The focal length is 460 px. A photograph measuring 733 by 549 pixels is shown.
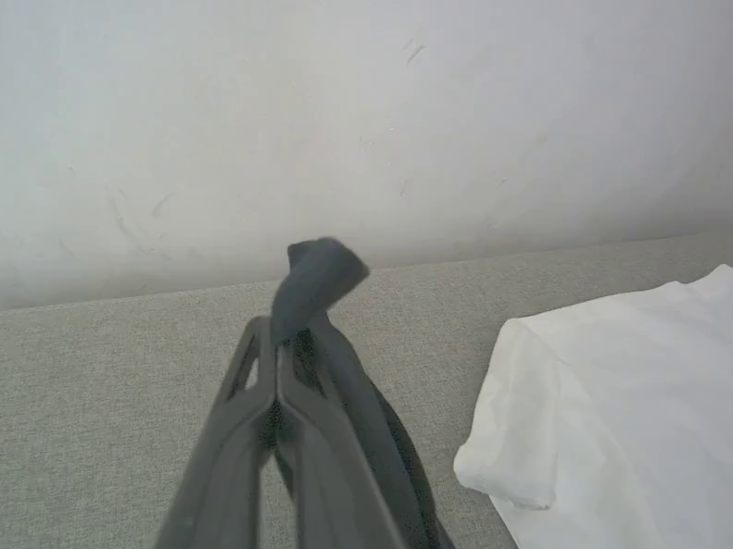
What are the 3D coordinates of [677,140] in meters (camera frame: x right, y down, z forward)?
(0.300, -0.131, 0.479)

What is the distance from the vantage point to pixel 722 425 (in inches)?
12.27

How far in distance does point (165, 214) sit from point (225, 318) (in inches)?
5.16

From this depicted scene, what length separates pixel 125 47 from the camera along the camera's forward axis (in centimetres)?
26.5

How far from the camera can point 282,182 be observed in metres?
0.390

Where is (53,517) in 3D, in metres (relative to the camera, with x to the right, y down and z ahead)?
(-0.159, 0.126, 0.212)

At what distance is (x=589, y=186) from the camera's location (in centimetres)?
50.2

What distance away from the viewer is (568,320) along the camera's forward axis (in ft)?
1.170

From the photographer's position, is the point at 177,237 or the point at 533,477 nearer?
the point at 533,477

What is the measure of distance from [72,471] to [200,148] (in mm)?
238

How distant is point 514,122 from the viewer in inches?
15.96

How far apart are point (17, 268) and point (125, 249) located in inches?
4.23

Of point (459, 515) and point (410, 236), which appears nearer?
point (459, 515)

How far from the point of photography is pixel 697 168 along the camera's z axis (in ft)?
1.722

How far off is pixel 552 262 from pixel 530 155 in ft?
0.339

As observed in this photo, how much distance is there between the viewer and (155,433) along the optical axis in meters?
0.252

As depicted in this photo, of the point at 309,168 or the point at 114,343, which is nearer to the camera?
the point at 114,343
